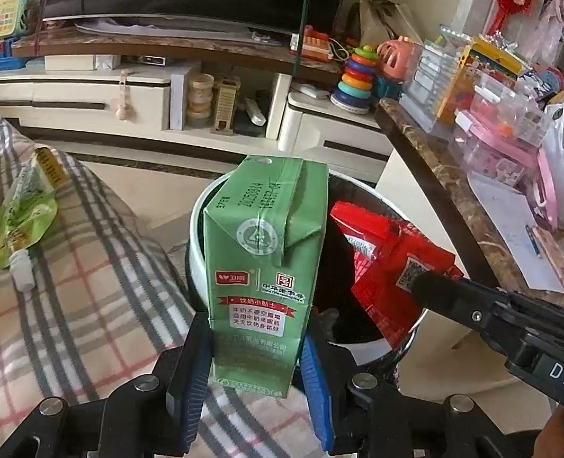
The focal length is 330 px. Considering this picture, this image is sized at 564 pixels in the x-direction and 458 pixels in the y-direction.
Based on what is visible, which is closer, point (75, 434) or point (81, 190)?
point (75, 434)

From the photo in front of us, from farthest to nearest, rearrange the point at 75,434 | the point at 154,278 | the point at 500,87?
the point at 500,87
the point at 154,278
the point at 75,434

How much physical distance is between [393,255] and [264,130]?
1.112m

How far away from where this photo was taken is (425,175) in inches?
23.56

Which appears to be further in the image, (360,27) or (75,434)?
(360,27)

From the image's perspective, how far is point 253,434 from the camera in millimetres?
152

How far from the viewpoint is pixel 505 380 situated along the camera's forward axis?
648mm

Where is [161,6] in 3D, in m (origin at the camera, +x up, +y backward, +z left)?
(0.835, -0.941, 0.426)

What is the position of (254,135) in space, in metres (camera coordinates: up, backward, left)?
(0.348, -1.172, 0.096)

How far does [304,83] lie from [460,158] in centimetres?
67.7

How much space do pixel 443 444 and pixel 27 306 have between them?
23.1 cm

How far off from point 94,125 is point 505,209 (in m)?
1.277

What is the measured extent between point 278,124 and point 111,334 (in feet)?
3.513

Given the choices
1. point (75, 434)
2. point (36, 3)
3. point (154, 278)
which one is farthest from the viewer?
point (36, 3)

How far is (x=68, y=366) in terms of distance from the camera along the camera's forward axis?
14.7 cm

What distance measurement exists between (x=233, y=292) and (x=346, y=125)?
3.501 feet

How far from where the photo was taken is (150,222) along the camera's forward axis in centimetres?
93.4

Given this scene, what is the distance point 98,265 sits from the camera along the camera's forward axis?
0.655ft

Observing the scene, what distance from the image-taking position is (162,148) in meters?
1.128

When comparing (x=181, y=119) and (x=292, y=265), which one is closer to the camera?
(x=292, y=265)

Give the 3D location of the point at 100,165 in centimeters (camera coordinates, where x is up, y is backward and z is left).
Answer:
(24.0, -105.1, 66.1)

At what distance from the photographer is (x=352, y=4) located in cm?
107.1

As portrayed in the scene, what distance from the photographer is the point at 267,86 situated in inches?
49.35
